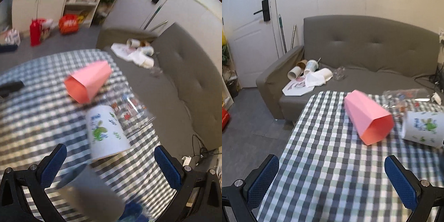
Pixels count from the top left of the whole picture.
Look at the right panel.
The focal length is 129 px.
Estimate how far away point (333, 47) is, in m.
0.906
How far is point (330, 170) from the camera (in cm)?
18.8
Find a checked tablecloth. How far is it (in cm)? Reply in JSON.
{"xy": [328, 176], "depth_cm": 18.0}
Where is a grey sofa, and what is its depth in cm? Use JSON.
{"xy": [369, 47], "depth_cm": 85.2}
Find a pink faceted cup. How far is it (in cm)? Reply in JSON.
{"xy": [367, 118], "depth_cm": 18.9}
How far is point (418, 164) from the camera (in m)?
0.179
